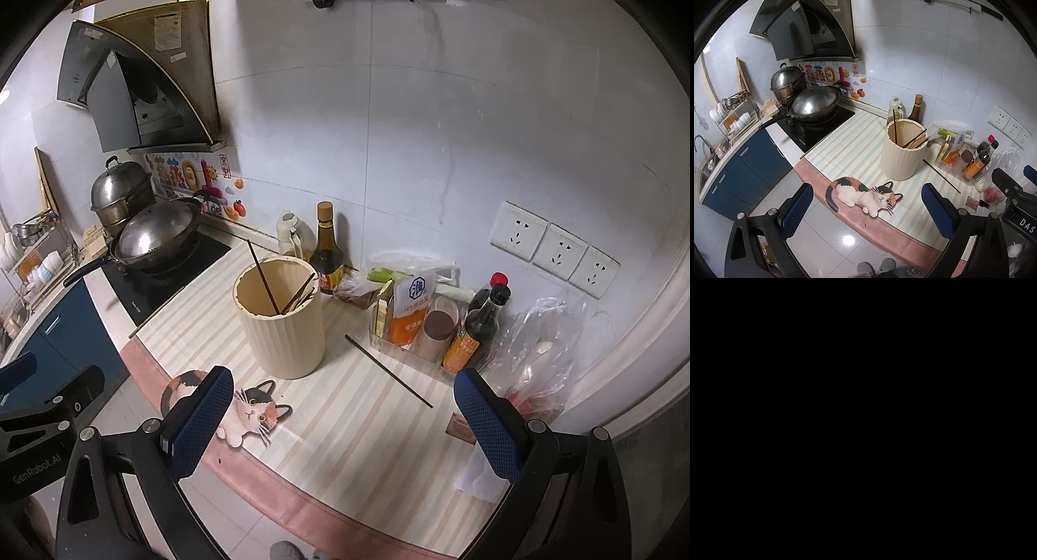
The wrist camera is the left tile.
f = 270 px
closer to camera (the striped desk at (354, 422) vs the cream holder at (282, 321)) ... the cream holder
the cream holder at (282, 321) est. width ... 136mm
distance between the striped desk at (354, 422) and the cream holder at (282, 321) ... 241mm
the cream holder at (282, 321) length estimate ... 240mm
